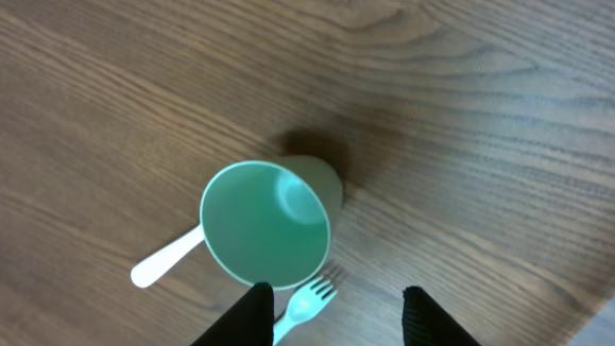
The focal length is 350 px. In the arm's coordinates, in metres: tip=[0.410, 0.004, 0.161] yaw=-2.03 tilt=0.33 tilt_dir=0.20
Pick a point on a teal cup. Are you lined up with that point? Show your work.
Teal cup: at (272, 201)
Spot straight below the gripper: (386, 180)
Gap right in the picture ≈ -0.085 m
Gap up in the picture ≈ -0.018 m
Picture right, in the arm's axes = (cos(yaw), sin(yaw)) = (cos(-2.03), sin(-2.03)) = (-0.443, -0.896)
Picture up, in the arm's axes = (-sin(yaw), cos(yaw)) = (0.896, -0.443)
Move = gap right × picture right + gap up × picture up = -0.085 × (-0.443, -0.896) + (-0.018) × (0.896, -0.443) = (0.022, 0.084) m
New position = tip + move = (0.410, 0.004) + (0.022, 0.084) = (0.432, 0.088) m
Distance to move = √(0.022² + 0.084²) = 0.087 m
Lined up (within 0.02 m)? 0.087 ≥ 0.02, so no
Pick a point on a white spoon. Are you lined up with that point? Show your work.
White spoon: at (156, 264)
Spot straight below the gripper: (386, 180)
Gap right in the picture ≈ -0.207 m
Gap up in the picture ≈ -0.090 m
Picture right, in the arm's axes = (cos(yaw), sin(yaw)) = (cos(-2.03), sin(-2.03)) = (-0.443, -0.896)
Picture up, in the arm's axes = (-sin(yaw), cos(yaw)) = (0.896, -0.443)
Move = gap right × picture right + gap up × picture up = -0.207 × (-0.443, -0.896) + (-0.090) × (0.896, -0.443) = (0.011, 0.225) m
New position = tip + move = (0.410, 0.004) + (0.011, 0.225) = (0.421, 0.229) m
Distance to move = √(0.011² + 0.225²) = 0.225 m
Lined up (within 0.02 m)? 0.225 ≥ 0.02, so no
